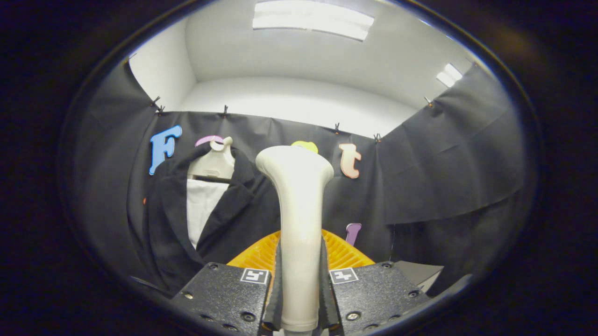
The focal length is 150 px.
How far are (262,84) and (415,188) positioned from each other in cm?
185.0

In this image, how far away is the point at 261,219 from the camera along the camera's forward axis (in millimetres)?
307

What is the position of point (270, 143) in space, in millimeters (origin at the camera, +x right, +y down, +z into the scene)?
(-194, -187, 874)

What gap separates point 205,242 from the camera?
0.229 meters

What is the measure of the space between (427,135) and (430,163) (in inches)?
7.44

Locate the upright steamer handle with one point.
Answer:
[299, 224]

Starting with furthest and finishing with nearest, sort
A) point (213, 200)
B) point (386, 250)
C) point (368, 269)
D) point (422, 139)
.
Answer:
point (386, 250) → point (422, 139) → point (213, 200) → point (368, 269)

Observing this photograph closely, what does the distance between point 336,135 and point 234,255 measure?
3.369ft

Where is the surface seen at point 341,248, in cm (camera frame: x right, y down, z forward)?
(2.8, 6.6, 9.3)

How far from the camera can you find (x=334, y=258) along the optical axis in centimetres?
8.3

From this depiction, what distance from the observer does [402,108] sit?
5.108 ft

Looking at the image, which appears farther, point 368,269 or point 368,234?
point 368,234

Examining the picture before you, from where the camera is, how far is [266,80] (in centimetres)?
146.6

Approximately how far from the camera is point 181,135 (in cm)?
69.3

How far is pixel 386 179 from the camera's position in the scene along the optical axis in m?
0.976

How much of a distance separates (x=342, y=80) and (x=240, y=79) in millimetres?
1288

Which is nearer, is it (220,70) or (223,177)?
(223,177)

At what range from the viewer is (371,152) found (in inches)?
42.33
